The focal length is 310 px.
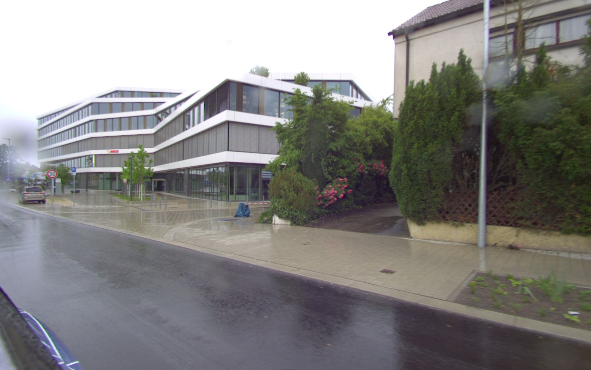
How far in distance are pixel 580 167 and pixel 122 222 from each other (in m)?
15.3

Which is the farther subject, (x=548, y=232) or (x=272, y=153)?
(x=272, y=153)

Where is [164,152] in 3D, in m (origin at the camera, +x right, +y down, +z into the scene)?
(-24.37, -5.98, 59.37)

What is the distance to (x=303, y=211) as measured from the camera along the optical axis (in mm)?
11108

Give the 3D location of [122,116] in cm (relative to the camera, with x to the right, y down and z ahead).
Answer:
(-3995, -1546, 7279)

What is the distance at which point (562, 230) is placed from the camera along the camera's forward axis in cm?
626

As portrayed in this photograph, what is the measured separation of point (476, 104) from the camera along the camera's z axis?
661 cm

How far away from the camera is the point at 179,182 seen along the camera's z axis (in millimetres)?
54269

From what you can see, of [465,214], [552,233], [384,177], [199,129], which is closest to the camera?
[552,233]

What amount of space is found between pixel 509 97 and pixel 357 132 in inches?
362

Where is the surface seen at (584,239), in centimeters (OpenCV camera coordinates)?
(578, 107, 604)

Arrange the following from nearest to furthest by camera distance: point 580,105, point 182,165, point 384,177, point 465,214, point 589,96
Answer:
point 589,96 < point 580,105 < point 465,214 < point 384,177 < point 182,165

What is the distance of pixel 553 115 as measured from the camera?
566cm

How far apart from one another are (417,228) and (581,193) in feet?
11.0

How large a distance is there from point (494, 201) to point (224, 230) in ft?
25.6

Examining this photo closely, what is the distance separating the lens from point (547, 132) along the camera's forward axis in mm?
5775

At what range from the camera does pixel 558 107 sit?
5.78 meters

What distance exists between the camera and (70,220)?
14.9 metres

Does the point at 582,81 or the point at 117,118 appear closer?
the point at 582,81

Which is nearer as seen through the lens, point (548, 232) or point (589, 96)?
point (589, 96)

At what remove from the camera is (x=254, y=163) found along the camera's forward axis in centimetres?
3384

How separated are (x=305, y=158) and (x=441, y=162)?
21.1 feet

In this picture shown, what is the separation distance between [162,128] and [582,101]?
2487 inches
